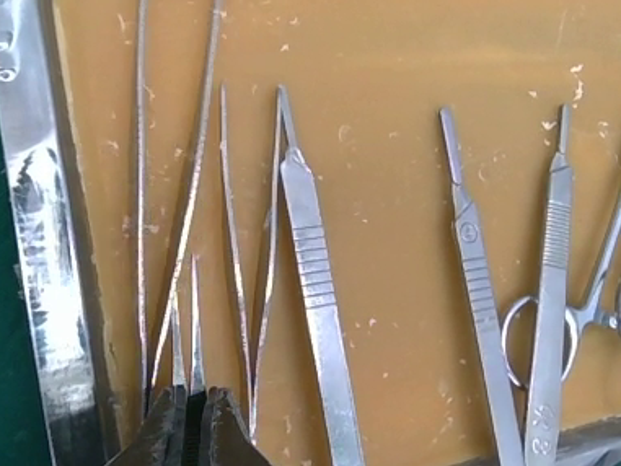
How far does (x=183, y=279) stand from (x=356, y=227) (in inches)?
2.08

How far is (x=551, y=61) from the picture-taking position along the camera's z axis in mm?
223

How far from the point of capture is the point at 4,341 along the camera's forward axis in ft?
0.459

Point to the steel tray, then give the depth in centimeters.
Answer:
(33,222), 13.7 centimeters

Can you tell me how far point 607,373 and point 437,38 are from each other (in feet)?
0.402

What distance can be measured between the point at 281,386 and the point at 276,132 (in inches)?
2.68

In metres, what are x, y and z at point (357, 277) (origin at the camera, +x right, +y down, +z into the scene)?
(0.013, 0.013, 0.182)

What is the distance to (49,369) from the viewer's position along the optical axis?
13.4 centimetres

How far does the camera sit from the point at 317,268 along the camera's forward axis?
0.560 feet

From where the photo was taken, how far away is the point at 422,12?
0.660 feet

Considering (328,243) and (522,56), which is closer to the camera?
(328,243)

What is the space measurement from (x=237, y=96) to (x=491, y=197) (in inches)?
3.41

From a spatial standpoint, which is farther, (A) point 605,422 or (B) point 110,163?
(A) point 605,422

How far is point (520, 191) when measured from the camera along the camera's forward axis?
211 millimetres

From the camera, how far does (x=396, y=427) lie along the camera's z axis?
0.599 ft

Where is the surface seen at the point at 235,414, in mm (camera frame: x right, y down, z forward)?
(-15, 36, 123)

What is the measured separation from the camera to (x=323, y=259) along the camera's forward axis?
17.2 centimetres

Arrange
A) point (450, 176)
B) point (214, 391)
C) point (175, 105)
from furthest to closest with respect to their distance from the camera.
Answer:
1. point (450, 176)
2. point (175, 105)
3. point (214, 391)
